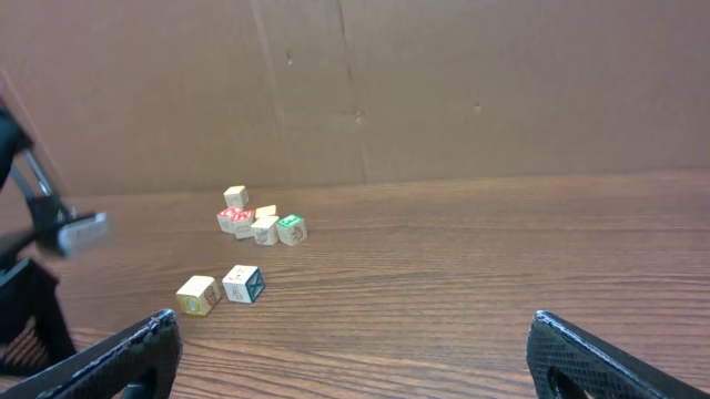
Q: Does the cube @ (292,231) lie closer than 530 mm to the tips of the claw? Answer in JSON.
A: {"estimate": true}
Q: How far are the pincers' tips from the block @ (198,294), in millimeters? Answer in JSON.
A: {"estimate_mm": 340}
